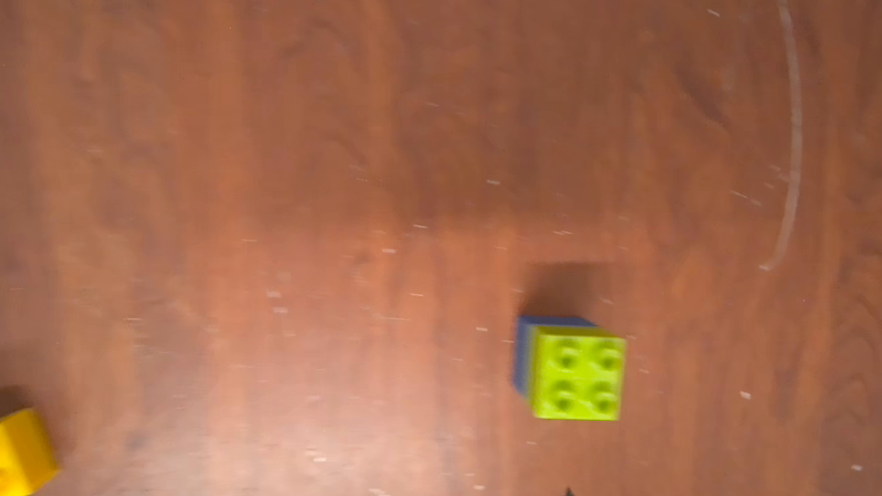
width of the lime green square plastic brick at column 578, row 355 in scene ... 3.5 centimetres
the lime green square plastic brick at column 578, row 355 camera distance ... 17.0 centimetres
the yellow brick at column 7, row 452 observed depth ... 18.6 centimetres
